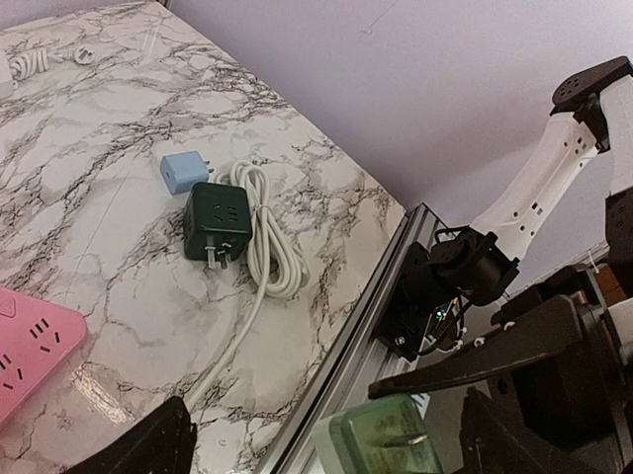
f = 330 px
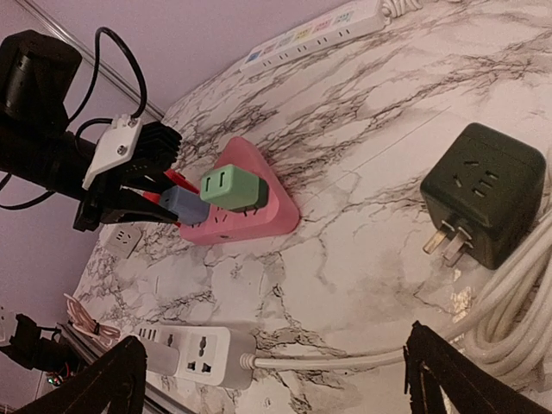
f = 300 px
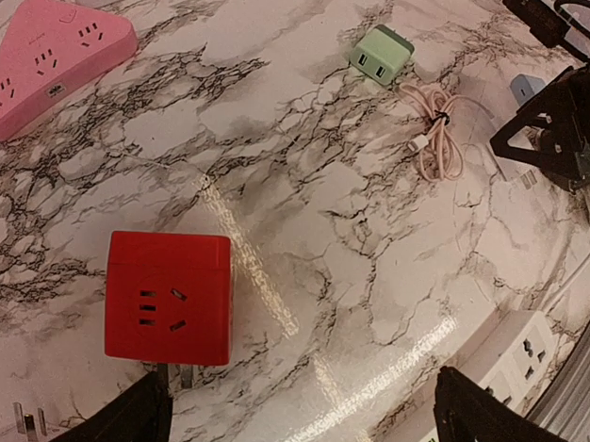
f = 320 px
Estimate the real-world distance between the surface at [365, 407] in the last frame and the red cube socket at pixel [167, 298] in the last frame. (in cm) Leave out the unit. 14.8
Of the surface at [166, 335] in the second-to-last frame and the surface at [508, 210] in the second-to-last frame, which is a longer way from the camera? surface at [166, 335] in the second-to-last frame
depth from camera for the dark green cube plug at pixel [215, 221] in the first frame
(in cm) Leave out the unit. 28.6
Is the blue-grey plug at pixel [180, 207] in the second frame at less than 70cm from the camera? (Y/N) Y
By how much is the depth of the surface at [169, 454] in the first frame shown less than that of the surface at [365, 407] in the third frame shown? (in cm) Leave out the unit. 10.6
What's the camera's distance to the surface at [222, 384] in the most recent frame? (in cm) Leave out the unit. 17.6
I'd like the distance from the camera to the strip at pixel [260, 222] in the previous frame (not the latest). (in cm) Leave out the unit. 26.1
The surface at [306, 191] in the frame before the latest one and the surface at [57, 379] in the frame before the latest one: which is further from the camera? surface at [57, 379] in the frame before the latest one
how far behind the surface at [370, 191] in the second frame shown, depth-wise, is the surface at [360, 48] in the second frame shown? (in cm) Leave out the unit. 13.1
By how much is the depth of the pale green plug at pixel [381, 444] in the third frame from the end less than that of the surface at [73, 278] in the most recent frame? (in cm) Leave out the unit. 9.2
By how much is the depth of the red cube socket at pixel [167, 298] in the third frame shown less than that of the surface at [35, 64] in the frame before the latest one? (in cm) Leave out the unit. 2.2
